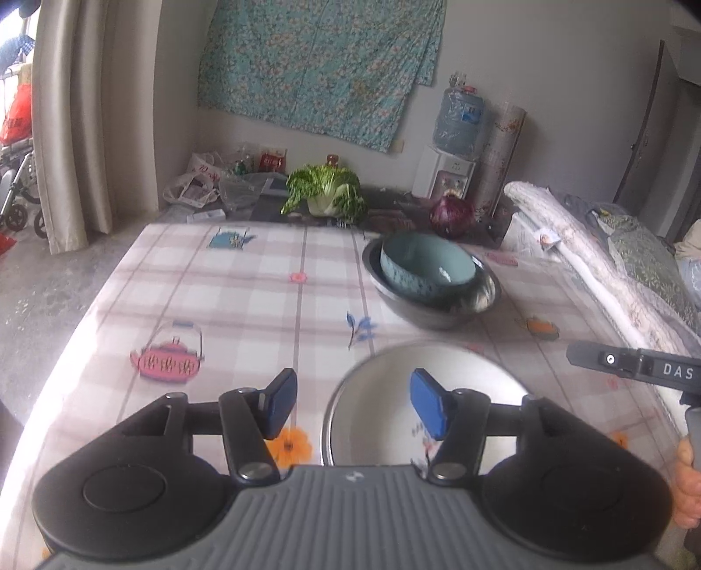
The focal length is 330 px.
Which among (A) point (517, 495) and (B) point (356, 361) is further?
(B) point (356, 361)

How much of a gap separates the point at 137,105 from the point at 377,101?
52.52 inches

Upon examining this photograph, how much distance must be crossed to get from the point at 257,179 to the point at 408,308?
4.886 feet

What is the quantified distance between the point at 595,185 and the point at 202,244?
108.64 inches

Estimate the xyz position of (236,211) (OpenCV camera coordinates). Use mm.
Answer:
(-568, -421, 1480)

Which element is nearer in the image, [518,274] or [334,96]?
[518,274]

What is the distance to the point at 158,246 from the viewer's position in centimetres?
39.3

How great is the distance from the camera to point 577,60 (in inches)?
54.69

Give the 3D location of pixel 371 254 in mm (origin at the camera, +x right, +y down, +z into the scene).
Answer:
(20, -50, 368)

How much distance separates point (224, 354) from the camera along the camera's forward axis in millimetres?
280

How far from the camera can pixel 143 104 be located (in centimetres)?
105.3

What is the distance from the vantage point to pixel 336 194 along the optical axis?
59.1 cm

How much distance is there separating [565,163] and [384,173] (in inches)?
54.28

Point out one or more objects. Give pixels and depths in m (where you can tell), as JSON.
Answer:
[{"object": "water dispenser", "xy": [455, 144]}, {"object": "teal bowl", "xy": [427, 265], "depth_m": 0.411}, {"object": "white plate", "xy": [385, 412], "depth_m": 0.250}, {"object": "red cabbage", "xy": [451, 210], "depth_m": 0.634}, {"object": "steel basin", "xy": [438, 313], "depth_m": 0.315}, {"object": "checked floral cloth", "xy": [228, 289], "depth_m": 0.350}]

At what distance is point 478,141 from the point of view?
1.755m

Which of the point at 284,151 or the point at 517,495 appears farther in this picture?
the point at 284,151

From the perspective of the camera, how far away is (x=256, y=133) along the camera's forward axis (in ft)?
5.743

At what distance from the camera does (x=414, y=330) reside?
13.84 inches
